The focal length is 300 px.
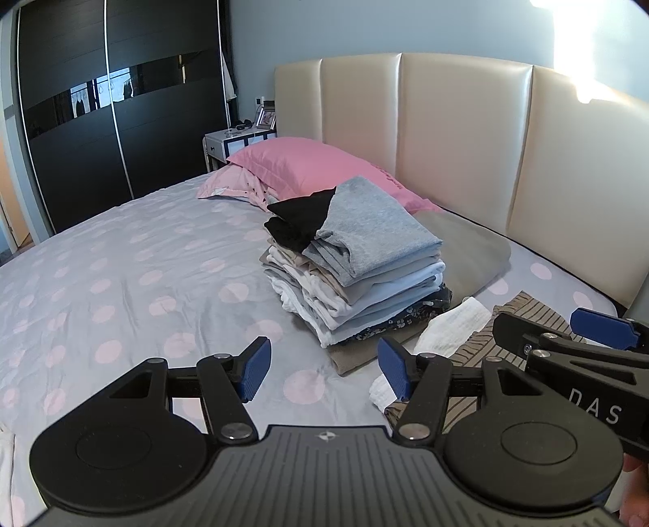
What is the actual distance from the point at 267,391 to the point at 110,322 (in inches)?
17.62

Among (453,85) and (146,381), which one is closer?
(146,381)

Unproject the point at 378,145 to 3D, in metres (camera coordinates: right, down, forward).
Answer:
(0.191, -0.477, 1.085)

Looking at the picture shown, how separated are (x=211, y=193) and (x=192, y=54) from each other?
152.5 cm

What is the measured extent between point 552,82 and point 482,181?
0.389 m

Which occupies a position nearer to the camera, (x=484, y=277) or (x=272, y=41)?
(x=484, y=277)

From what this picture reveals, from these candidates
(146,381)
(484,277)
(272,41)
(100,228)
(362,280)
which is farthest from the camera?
(272,41)

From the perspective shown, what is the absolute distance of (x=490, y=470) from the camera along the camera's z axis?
0.043 m

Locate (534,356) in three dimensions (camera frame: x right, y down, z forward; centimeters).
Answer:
(7.4, 3.1, 8.8)

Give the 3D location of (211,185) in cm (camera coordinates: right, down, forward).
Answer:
(-47.3, -34.3, 113.1)

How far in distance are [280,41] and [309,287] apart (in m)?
1.681

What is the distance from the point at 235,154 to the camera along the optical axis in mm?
1127

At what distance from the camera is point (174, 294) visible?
0.666m

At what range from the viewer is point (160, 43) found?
1.469 m

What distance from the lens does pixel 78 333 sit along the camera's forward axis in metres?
0.544

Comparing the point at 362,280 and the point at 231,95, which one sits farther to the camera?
the point at 231,95

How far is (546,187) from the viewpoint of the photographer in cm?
63.5

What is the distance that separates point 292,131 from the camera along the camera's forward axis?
1509mm

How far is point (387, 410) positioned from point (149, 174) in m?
2.287

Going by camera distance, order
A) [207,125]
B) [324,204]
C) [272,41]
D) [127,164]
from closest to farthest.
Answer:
[324,204] → [272,41] → [127,164] → [207,125]

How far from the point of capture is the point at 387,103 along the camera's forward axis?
0.960 metres

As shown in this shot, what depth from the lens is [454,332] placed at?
456mm

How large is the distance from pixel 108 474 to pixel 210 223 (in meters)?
1.005
